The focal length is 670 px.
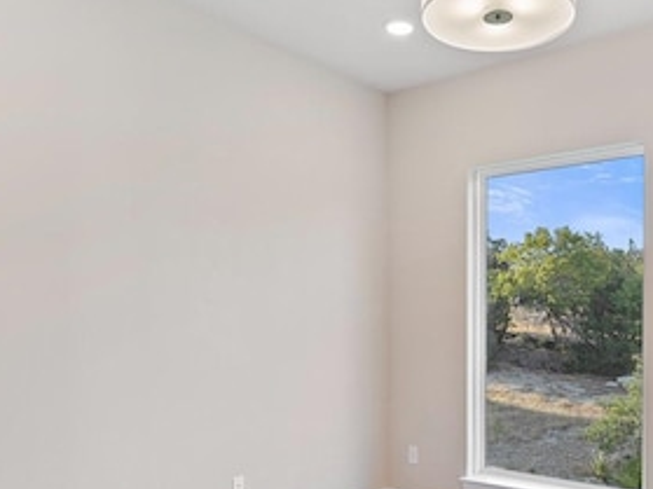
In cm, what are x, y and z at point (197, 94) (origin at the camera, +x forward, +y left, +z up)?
(378, 63, 77)

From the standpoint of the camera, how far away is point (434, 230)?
14.8 ft

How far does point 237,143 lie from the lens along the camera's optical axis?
3.93 meters

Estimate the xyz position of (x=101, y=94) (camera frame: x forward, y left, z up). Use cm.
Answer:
(342, 99, 67)

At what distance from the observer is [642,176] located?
11.6 feet

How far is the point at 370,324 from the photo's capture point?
4607 mm

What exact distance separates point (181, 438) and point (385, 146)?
2.42 meters

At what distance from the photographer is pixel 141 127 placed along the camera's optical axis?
354 centimetres

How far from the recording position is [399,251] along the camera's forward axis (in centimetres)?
470

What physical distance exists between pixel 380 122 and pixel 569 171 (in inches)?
56.9

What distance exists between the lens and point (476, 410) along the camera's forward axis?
4200mm

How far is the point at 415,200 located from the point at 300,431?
68.2 inches

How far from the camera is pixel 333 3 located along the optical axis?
11.8 ft

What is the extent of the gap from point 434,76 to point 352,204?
1.01m

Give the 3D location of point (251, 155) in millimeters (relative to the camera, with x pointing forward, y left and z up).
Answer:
(3995, 382, 488)

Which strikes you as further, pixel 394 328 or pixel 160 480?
pixel 394 328

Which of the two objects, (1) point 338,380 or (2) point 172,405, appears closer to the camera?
(2) point 172,405

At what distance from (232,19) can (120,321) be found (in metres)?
1.73

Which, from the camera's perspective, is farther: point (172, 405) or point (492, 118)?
point (492, 118)

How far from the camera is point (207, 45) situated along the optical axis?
3.85 meters

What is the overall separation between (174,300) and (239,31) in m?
1.56
